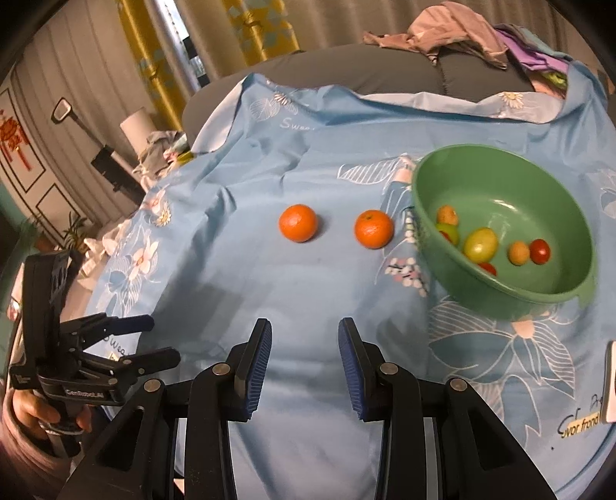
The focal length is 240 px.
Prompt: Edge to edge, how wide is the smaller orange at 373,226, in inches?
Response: Something like 1.6 in.

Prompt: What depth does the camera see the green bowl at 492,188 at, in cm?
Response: I'd estimate 21.9 cm.

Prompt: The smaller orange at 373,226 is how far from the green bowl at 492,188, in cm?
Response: Roughly 17.7 cm.

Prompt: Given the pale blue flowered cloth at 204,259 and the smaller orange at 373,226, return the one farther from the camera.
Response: Probably the pale blue flowered cloth.

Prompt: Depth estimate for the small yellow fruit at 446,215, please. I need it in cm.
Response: 22.5 cm or so.

